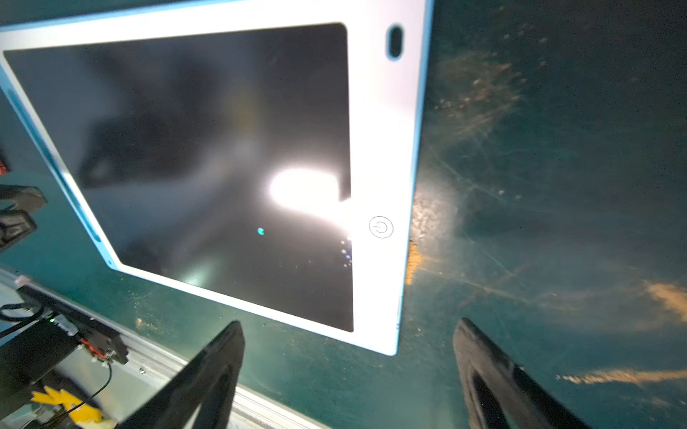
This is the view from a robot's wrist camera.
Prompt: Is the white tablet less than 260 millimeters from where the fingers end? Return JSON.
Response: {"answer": true}

